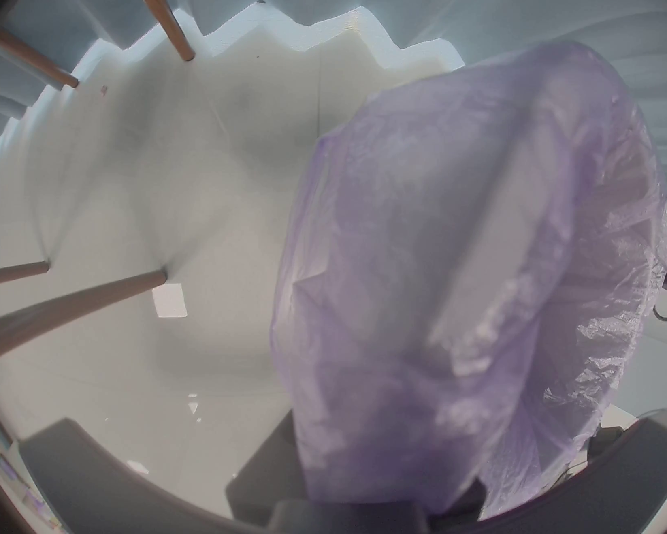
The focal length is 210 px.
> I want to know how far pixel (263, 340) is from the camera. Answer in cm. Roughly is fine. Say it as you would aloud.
forty-three centimetres
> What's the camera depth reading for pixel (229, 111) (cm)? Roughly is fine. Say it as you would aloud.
thirty-two centimetres
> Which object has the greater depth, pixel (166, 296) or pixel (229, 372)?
pixel (229, 372)
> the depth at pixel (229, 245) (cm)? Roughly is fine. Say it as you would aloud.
thirty-eight centimetres
